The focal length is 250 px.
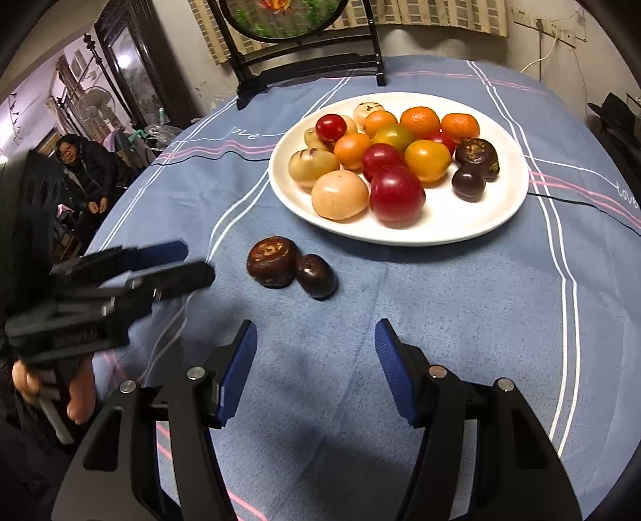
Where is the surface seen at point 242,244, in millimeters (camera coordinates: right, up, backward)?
(-67, 16, -215)

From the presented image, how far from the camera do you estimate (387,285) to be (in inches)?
6.27

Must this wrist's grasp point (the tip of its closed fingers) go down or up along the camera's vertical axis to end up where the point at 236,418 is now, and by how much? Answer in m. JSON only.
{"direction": "down", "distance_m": 0.066}

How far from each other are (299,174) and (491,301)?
0.583 ft

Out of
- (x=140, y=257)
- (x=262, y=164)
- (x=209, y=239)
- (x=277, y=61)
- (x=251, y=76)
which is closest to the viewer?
(x=140, y=257)

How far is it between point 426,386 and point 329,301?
4.04 inches

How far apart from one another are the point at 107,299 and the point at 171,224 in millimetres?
230

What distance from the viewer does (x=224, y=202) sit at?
0.25 metres

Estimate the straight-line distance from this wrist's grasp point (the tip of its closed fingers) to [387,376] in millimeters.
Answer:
47

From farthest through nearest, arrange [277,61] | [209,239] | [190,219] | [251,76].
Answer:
1. [277,61]
2. [251,76]
3. [190,219]
4. [209,239]

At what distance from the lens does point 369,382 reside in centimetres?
13.0

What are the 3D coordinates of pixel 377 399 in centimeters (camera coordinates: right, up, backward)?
(3.5, -7.9, -12.3)

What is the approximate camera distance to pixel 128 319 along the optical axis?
0.09 m

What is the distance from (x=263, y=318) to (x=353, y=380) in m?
0.08

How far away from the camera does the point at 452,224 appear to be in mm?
167

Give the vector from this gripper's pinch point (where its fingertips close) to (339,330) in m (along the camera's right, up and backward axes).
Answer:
(0.013, -0.007, -0.024)

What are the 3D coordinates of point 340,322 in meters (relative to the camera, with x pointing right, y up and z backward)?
(0.015, -0.039, -0.156)

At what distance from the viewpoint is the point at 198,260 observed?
0.13 m

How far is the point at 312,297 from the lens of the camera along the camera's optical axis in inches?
6.76

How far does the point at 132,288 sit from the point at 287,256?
0.11 meters

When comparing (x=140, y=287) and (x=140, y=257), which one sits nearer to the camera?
(x=140, y=287)

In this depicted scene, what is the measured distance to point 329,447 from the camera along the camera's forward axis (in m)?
0.11

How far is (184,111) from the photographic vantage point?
4.073ft

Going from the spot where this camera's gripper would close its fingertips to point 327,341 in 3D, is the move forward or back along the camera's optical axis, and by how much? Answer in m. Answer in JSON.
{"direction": "forward", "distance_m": 0.022}

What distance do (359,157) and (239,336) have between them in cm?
18.4

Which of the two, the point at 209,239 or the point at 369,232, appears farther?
the point at 209,239
